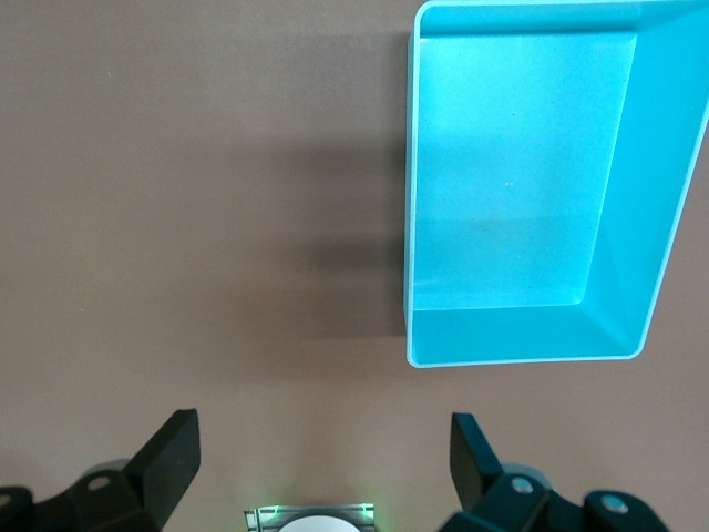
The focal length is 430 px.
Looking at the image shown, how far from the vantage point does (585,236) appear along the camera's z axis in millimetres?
490

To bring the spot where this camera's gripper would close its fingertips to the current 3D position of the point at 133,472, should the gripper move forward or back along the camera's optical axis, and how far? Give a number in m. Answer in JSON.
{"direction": "back", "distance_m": 0.050}

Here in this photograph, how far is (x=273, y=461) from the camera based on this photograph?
0.606 meters

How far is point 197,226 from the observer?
47.1 centimetres

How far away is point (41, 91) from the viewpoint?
1.358 feet

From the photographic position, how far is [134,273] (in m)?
0.489

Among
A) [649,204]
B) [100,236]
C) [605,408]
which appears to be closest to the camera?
[649,204]

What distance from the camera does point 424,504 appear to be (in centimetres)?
65.0

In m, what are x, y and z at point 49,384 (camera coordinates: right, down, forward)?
(-0.394, 0.149, 0.543)

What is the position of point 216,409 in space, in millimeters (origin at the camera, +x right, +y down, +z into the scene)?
(-187, 188, 567)

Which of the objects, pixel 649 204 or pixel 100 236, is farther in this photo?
pixel 100 236

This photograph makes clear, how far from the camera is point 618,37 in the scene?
0.412 m

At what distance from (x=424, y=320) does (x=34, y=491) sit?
0.613 metres

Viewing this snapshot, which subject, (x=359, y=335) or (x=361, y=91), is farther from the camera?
(x=359, y=335)

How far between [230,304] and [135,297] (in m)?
0.111

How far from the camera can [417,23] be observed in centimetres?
32.7

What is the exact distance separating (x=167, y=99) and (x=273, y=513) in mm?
590

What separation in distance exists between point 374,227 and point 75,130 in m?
0.322

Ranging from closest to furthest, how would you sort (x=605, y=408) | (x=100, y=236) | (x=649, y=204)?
1. (x=649, y=204)
2. (x=100, y=236)
3. (x=605, y=408)

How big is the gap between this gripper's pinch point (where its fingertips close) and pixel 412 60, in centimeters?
30.1

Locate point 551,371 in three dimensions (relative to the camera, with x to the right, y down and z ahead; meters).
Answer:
(0.255, 0.137, 0.561)

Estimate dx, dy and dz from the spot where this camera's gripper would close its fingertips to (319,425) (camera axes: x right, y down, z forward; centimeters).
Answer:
(-4.0, 15.4, 41.9)

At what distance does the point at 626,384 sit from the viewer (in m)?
0.573

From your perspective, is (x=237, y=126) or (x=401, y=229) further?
(x=401, y=229)

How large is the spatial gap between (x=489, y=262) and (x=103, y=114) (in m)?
0.438

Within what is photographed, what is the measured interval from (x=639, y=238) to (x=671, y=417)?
0.338 meters

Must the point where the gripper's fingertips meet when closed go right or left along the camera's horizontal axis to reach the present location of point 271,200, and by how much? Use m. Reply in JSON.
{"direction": "left", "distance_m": 0.081}
